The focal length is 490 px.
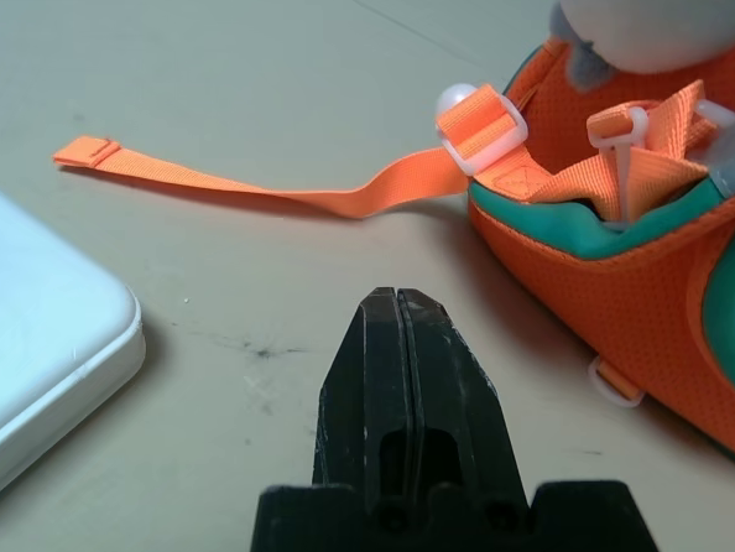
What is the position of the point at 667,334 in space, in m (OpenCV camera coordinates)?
(0.108, 0.021, 0.176)

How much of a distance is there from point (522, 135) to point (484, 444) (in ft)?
0.49

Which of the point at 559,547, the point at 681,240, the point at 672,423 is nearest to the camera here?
the point at 559,547

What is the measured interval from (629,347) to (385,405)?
0.15 m

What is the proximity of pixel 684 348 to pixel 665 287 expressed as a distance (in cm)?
2.8

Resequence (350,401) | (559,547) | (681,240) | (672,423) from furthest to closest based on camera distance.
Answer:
(672,423) > (681,240) > (350,401) > (559,547)

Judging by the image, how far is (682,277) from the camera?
15.8 cm

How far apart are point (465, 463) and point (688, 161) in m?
0.12

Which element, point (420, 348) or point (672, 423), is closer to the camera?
point (420, 348)

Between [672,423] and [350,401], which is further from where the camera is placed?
[672,423]

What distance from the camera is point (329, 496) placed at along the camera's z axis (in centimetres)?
6.2

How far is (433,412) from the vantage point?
8.2 cm

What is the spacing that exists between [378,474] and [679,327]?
0.15m

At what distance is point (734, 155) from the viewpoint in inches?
5.01

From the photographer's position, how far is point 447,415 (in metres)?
0.08

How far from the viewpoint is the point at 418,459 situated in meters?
0.08

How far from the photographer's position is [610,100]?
0.588ft

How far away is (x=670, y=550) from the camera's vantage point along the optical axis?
0.18 metres

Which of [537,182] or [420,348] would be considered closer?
[420,348]

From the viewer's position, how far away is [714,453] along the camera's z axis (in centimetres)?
22.4

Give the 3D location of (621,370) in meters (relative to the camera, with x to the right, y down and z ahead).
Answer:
(0.108, 0.040, 0.207)

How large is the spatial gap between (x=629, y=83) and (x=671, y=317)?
0.275 ft

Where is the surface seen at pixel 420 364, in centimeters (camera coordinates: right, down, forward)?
(1.0, 1.7, 9.1)
